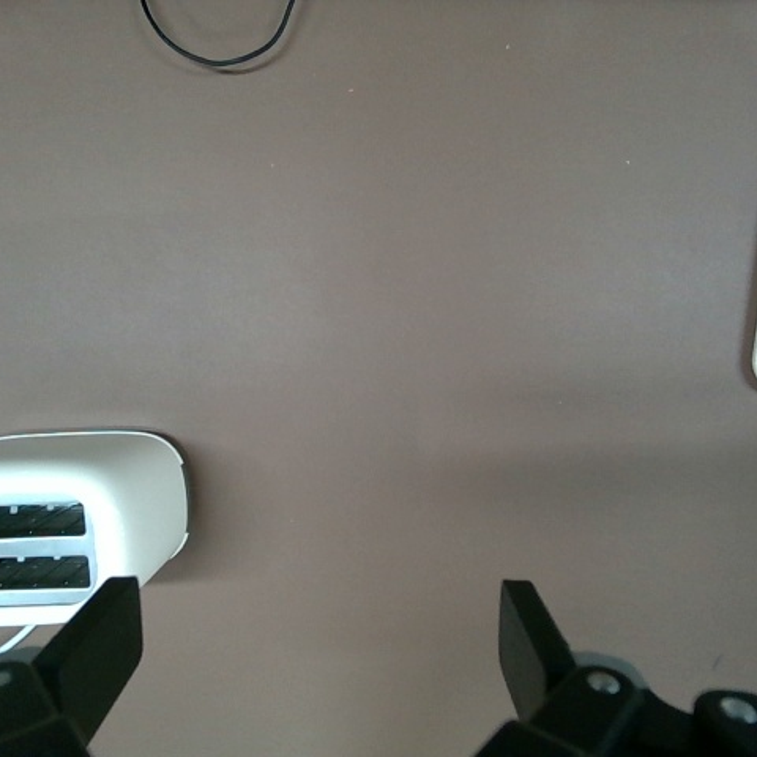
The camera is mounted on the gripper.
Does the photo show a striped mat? nope
How much left-right adjustment before the fingers are lined up with the toaster seen at (24, 529)? If something is missing from the image, reply 'none'. The sideways correction needed to align the end effector with the toaster seen at (24, 529) is 25.6 cm to the left.
